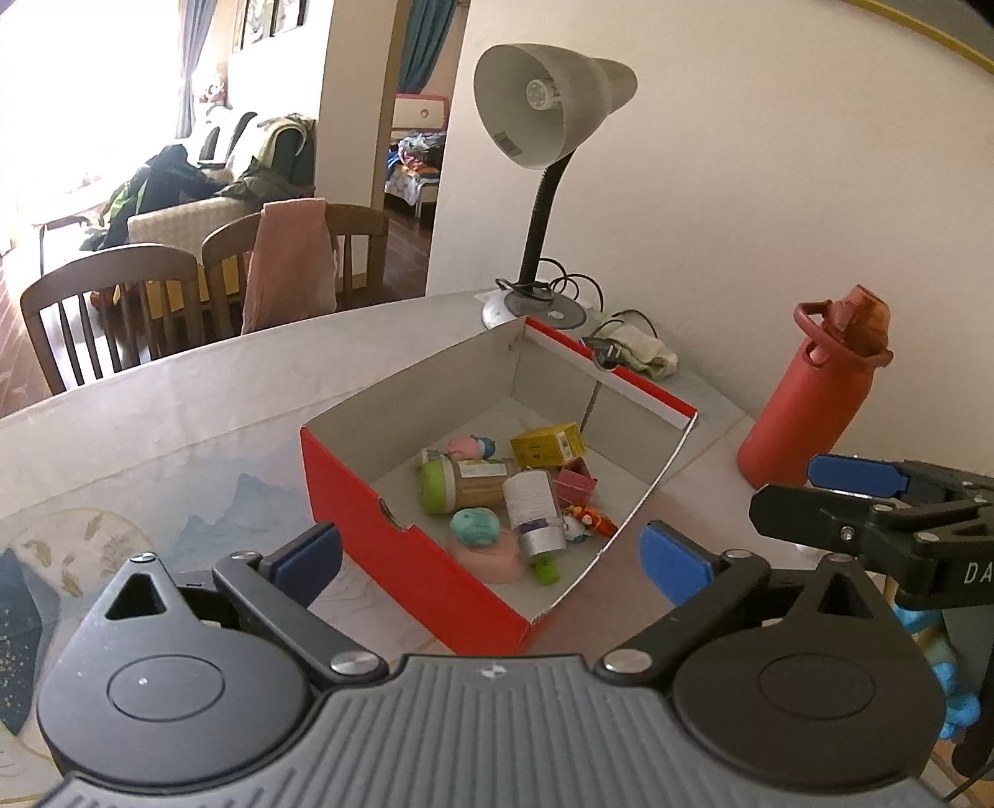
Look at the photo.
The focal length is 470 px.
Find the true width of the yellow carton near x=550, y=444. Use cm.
I'd say 4 cm.
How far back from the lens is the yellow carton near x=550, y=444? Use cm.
42 cm, roughly.
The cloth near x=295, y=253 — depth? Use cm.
That's 93 cm.
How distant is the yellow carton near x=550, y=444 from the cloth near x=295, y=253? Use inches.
That's roughly 32 in.
